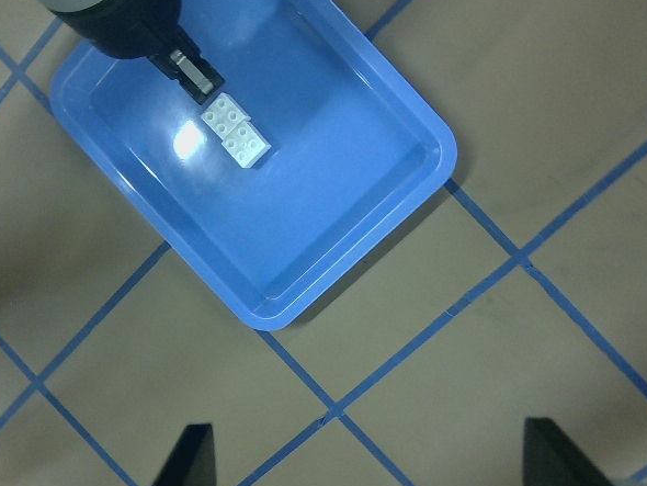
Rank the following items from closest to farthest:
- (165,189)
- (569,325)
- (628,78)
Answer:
(628,78), (569,325), (165,189)

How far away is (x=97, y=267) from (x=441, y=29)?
0.423m

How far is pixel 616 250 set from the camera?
1.500ft

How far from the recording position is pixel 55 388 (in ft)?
1.919

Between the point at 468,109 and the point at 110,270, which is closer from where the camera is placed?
the point at 468,109

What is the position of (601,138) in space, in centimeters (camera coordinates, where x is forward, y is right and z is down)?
(44.6, 24.4, -9.2)

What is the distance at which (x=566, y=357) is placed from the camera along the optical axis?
47.8cm

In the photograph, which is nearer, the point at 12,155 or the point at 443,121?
the point at 443,121

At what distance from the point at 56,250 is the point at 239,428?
27.8 centimetres

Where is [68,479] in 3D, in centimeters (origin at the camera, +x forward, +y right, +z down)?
(59.9, -30.1, 28.0)

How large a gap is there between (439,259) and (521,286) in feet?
0.262

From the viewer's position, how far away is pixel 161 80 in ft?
1.671

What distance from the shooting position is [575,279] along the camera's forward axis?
46.7 centimetres

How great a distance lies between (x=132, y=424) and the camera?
573 millimetres

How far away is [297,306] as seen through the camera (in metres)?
0.487

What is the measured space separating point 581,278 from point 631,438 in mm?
164

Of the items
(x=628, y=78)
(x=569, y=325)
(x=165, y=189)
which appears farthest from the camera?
(x=165, y=189)

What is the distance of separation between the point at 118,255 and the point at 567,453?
20.02 inches

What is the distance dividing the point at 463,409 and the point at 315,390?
150 mm

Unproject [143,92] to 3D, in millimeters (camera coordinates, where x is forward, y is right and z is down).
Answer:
(515, -181, -151)

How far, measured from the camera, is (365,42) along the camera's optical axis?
1.446 feet

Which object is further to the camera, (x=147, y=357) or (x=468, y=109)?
(x=147, y=357)

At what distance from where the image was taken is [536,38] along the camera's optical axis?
445 millimetres
